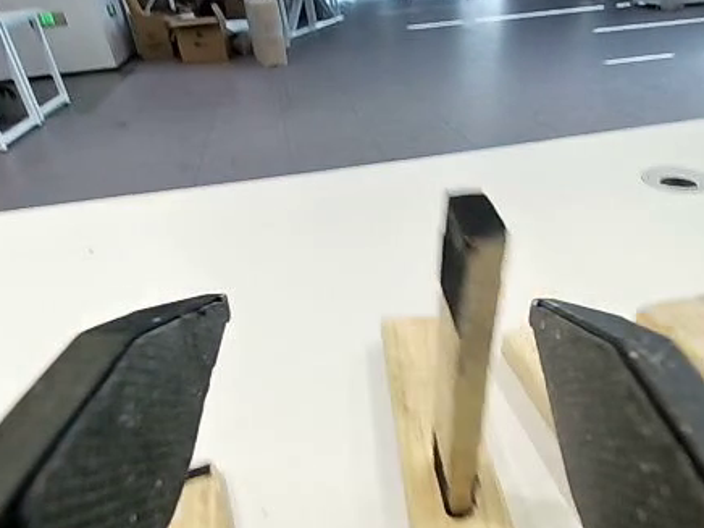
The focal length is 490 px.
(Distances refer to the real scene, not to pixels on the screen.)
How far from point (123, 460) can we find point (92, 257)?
392 mm

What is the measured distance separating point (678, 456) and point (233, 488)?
0.204 meters

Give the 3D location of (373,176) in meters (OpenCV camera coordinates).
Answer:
(0.022, -0.087, 0.494)

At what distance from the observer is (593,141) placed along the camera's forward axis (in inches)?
20.71

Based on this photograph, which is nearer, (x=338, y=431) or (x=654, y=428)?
(x=654, y=428)

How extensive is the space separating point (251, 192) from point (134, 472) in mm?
441

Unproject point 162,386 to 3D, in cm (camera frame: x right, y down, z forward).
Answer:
(-2.8, 1.9, 7.5)

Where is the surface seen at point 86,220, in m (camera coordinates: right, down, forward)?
(-0.241, -0.039, 0.472)

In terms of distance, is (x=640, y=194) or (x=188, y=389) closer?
(x=188, y=389)

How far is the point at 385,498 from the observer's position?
20.2 centimetres

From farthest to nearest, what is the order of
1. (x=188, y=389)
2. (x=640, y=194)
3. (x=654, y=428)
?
(x=640, y=194) > (x=188, y=389) > (x=654, y=428)

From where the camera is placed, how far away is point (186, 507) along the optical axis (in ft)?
0.636

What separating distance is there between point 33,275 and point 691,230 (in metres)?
0.505

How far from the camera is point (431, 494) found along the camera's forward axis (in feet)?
0.596

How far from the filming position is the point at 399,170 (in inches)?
19.83

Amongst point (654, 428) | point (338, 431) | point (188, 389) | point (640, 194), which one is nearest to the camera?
point (654, 428)

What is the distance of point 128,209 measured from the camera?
48.4 centimetres

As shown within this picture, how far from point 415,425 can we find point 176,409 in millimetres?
147

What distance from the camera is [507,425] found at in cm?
21.8

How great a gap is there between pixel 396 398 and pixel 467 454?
0.066m

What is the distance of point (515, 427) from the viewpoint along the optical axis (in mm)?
216

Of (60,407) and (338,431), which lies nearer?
(60,407)

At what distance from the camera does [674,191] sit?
16.08 inches
